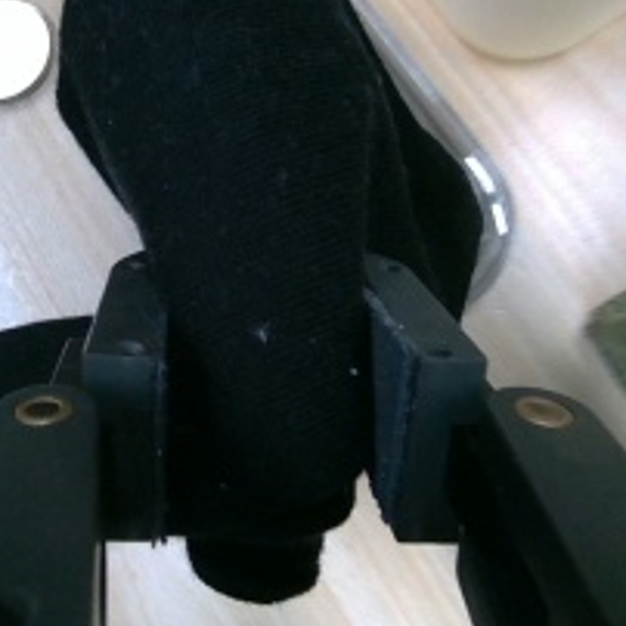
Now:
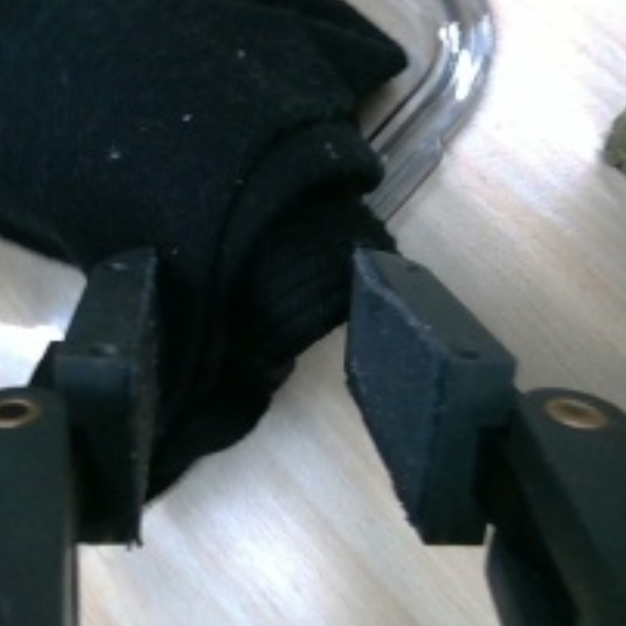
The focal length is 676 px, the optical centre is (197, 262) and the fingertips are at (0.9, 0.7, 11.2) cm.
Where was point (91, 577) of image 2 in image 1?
[118, 583]
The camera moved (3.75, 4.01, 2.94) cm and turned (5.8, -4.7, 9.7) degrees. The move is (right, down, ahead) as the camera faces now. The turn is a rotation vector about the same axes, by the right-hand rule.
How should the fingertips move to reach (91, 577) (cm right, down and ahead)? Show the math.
Match in image 1: (118, 583)
Lens distortion: small
With the camera's turn undone = (118, 583) rotated by (-5.8, 4.7, -9.7) degrees = (235, 675)
Disparity in x = 235 - 91 = 144 px
Pixels from centre = 235 - 197 = 38 px
Depth = (focal length * move right - pixels from centre * move ahead) / disparity = (676 * 3.75 - 38 * 2.94) / 144 = (2535 - 111.72) / 144 = 2423.28 / 144 = 16.8 cm
Right of the camera = (x - centre x) * depth / focal length = (91 - 197) * 16.8 / 676 = -2.6 cm
Down from the camera = (y - centre y) * depth / focal length = (577 - 262) * 16.8 / 676 = 7.8 cm
From the fingertips = (right, down, depth) - fingertips = (-2.6, 7.8, 16.8) - (0.9, 0.7, 11.2) = (-3.5, 7.1, 5.6) cm
Between the fingers? no
